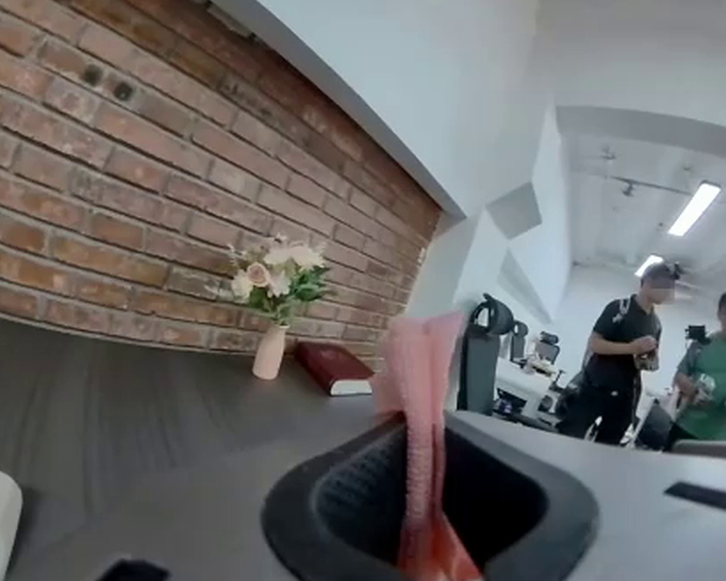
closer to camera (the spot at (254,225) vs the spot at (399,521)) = spot at (399,521)
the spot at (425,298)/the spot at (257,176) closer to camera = spot at (257,176)
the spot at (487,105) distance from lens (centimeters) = 85.2
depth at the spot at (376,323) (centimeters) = 100.1
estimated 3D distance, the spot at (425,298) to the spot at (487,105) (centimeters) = 84.1
